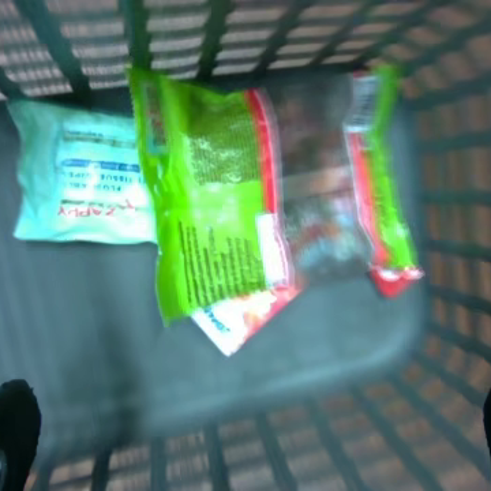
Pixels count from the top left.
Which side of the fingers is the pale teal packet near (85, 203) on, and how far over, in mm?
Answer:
I'd say 103 millimeters left.
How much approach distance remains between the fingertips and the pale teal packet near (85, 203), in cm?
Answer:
About 16.6 centimeters, forward only.
